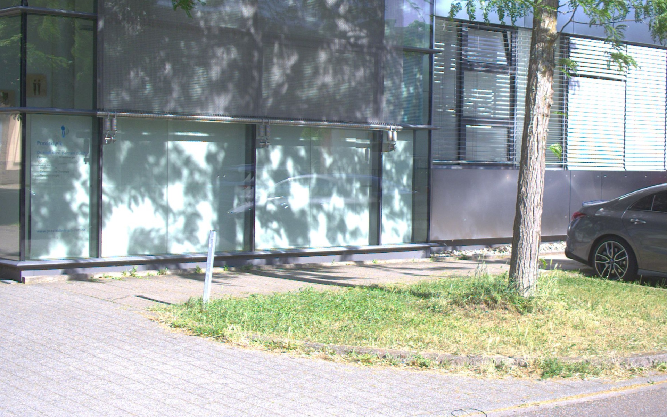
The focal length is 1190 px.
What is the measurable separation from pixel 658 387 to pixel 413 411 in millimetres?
2415

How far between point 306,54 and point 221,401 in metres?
7.79

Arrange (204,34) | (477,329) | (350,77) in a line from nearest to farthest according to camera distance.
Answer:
(477,329) → (204,34) → (350,77)

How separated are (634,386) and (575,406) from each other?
0.89 m

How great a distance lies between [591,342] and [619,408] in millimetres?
2031

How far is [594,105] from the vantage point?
20.2 m

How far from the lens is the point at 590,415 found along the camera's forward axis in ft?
27.1

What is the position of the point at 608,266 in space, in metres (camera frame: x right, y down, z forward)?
(3.63, 0.81, 15.56)

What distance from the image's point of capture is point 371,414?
7922mm

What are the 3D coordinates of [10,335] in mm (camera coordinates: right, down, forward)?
(-2664, 1084, 9896)

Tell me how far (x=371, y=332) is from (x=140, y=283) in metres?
3.75

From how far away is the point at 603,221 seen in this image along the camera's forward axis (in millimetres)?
15650

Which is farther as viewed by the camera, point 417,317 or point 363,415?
point 417,317

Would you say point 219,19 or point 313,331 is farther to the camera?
point 219,19

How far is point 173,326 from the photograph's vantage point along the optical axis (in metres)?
10.6

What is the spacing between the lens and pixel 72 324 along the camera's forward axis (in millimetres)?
10476

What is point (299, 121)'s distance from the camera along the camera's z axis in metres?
15.1

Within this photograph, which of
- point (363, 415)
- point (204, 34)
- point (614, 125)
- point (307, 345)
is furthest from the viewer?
point (614, 125)

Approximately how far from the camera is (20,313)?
1097cm

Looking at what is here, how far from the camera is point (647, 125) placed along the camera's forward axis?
69.4ft

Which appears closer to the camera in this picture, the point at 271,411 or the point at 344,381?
the point at 271,411

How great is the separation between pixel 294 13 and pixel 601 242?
501cm

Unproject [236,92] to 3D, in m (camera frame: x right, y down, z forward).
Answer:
(-1.16, -1.35, 14.48)
